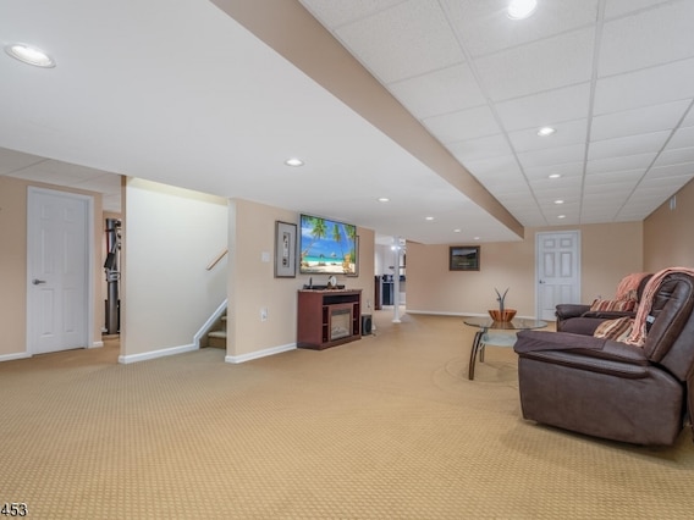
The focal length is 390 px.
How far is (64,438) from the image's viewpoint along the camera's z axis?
233 centimetres

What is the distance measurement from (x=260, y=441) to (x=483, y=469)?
1.25 meters

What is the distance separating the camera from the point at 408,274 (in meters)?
10.5

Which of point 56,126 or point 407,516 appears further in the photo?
point 56,126

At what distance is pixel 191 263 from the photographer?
5.18 meters

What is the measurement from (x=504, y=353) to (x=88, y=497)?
4.49m

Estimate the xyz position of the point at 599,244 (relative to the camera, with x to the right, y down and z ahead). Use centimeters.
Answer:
(530, -32, 814)

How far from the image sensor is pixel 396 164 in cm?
305

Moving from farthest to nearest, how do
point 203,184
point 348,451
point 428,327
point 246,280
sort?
point 428,327 > point 246,280 > point 203,184 > point 348,451

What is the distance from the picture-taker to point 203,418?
269 centimetres

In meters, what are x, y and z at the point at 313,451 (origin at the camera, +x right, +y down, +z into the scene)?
(-0.19, 1.07, 2.19)

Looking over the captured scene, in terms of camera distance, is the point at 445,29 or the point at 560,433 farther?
the point at 560,433

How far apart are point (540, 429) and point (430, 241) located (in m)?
7.08

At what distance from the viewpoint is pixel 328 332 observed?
5394 millimetres

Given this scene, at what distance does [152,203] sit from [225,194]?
1.03m

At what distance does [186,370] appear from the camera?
4.06 meters

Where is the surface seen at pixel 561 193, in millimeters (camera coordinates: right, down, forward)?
(2891, -897, 5225)

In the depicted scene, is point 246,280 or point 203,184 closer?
point 203,184

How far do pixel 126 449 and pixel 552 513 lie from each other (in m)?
2.16

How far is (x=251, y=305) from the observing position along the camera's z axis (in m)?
4.69

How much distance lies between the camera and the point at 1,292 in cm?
454

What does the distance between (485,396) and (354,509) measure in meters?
1.91

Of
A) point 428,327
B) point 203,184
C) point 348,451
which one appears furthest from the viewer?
point 428,327
